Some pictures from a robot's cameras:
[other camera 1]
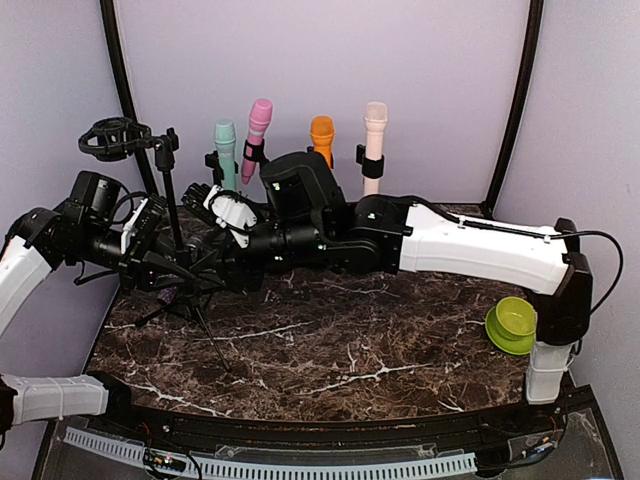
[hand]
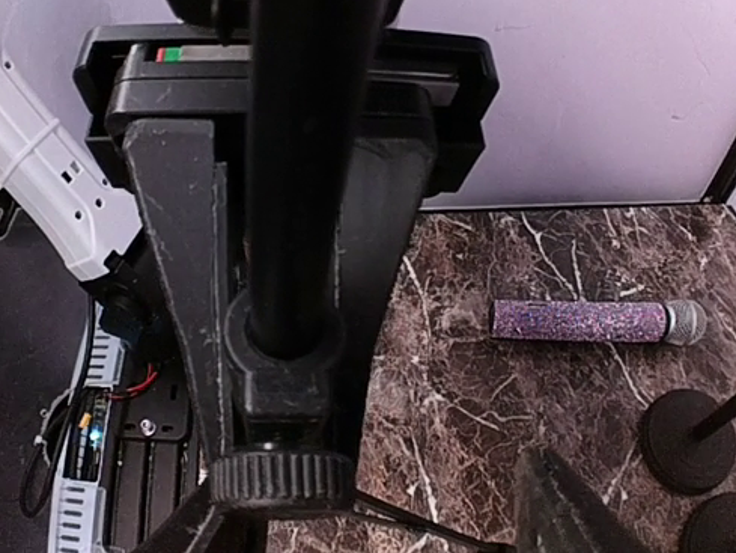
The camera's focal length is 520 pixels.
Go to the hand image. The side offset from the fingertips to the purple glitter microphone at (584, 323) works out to 18.7cm to the right.
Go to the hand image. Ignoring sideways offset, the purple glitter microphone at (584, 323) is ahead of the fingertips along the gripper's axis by 31.3cm.
